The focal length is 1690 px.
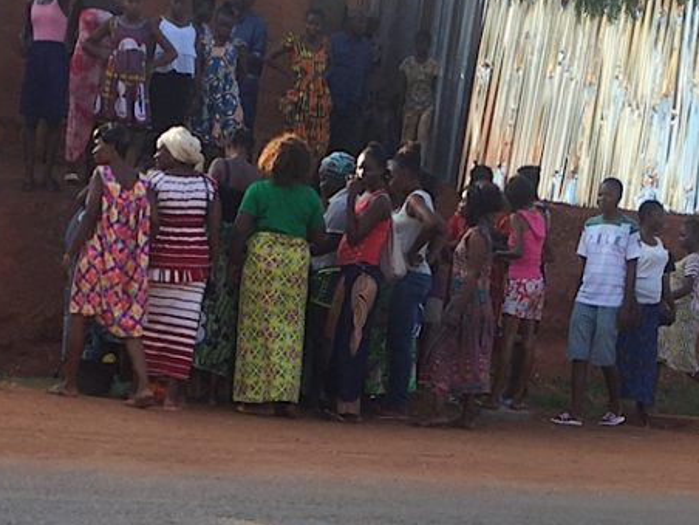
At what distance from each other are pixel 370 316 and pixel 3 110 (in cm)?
593

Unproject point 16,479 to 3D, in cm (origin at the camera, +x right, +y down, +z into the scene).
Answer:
(-150, 98, 760)

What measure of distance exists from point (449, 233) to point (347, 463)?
10.6 ft

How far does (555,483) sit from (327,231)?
2403 mm

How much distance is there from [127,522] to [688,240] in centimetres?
717

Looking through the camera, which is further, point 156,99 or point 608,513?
point 156,99

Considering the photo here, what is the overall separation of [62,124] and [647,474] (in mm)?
6819

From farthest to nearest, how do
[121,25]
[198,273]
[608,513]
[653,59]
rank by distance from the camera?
1. [653,59]
2. [121,25]
3. [198,273]
4. [608,513]

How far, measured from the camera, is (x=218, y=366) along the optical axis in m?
10.7

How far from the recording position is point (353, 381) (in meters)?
10.8

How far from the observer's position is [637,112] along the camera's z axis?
1557 cm

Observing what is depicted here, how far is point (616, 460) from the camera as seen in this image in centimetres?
1062

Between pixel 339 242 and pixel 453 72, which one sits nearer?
pixel 339 242

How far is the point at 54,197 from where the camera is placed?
1407 centimetres

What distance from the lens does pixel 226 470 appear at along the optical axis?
8434 millimetres

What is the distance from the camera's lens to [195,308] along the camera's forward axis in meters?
10.4

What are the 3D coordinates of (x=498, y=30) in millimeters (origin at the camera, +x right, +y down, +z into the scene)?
(1371, -2130, 15585)

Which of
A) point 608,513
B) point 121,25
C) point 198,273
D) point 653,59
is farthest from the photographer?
point 653,59

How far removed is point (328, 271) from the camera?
1081 cm

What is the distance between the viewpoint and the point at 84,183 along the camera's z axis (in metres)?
14.4

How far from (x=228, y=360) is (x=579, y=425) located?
2909 millimetres

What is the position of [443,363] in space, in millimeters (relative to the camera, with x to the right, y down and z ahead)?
(614, 660, 11091)
